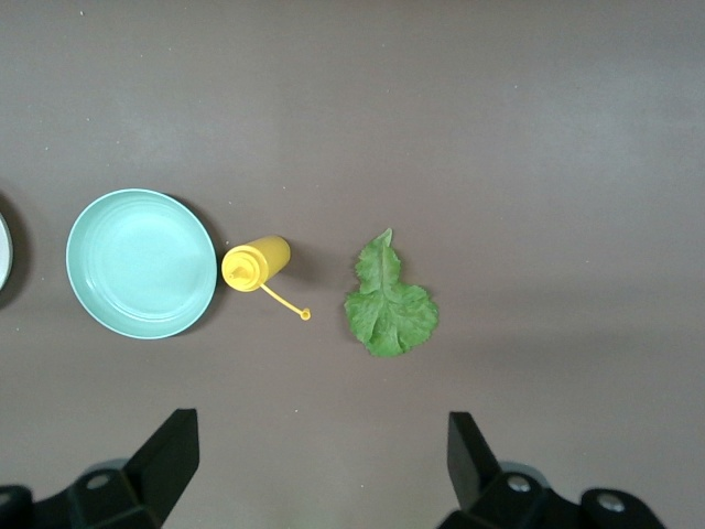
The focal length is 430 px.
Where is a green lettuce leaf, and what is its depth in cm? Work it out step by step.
Pixel: (392, 314)
Edge pixels: (358, 260), (411, 347)
Span in the image = √((411 - 358)² + (347 - 260)²) = 102 px
Actual span ≈ 13.9 cm
Depth = focal length · actual span / span in the image = 430 · 13.9 / 102 = 58.6 cm
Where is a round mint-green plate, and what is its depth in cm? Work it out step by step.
Pixel: (140, 254)
Edge pixels: (86, 208), (197, 319)
Span in the image = √((197 - 86)² + (319 - 208)²) = 157 px
Actual span ≈ 19.8 cm
Depth = focal length · actual span / span in the image = 430 · 19.8 / 157 = 54.2 cm
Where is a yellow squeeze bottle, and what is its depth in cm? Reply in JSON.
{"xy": [256, 261], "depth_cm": 42.1}
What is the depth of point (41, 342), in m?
0.60
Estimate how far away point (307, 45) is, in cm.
52.2
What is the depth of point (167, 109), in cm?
53.9
